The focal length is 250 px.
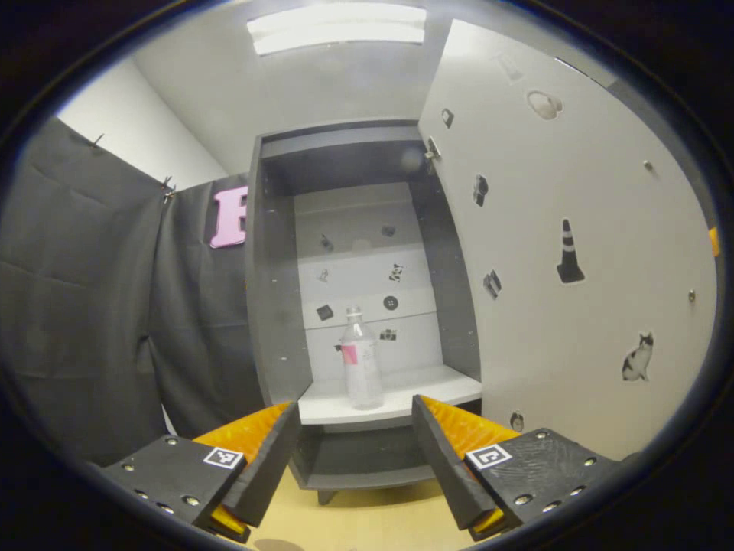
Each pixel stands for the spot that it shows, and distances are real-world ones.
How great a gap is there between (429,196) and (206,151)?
9.196 feet

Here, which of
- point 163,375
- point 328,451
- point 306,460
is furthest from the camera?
point 163,375

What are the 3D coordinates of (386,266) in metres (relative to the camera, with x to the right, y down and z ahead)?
(0.057, -0.029, 0.707)

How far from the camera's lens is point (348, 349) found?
39.4cm

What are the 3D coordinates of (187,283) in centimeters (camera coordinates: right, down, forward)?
(-77.7, 3.7, 85.7)

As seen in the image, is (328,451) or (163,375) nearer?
(328,451)

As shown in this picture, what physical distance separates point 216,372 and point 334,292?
63.7 cm

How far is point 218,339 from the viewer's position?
807 millimetres

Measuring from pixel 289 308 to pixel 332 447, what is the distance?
0.455m

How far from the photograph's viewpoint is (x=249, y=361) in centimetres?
79.9

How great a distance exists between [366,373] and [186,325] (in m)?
0.857

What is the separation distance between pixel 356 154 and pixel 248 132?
2297mm

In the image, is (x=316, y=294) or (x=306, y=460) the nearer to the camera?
(x=306, y=460)

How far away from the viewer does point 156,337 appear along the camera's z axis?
745 millimetres

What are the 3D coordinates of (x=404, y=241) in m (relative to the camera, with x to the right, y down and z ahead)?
(0.113, -0.117, 0.728)

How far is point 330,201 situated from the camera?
2.526ft

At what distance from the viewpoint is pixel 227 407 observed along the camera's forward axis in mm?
744

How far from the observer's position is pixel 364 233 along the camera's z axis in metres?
0.738

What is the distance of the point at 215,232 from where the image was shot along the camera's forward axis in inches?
37.73

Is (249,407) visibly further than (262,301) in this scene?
Yes

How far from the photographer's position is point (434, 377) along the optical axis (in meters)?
0.515

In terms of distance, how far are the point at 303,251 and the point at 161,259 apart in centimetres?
80.0

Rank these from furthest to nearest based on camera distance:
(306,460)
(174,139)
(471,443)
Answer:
(174,139) > (306,460) > (471,443)
